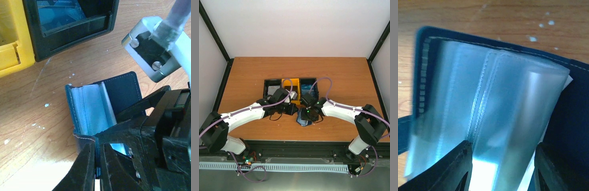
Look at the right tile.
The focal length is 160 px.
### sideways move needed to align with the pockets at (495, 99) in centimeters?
0.5 cm to the left

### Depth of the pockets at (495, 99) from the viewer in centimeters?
about 8.2 cm

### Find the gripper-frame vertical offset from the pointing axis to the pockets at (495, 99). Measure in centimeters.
3.3 cm up

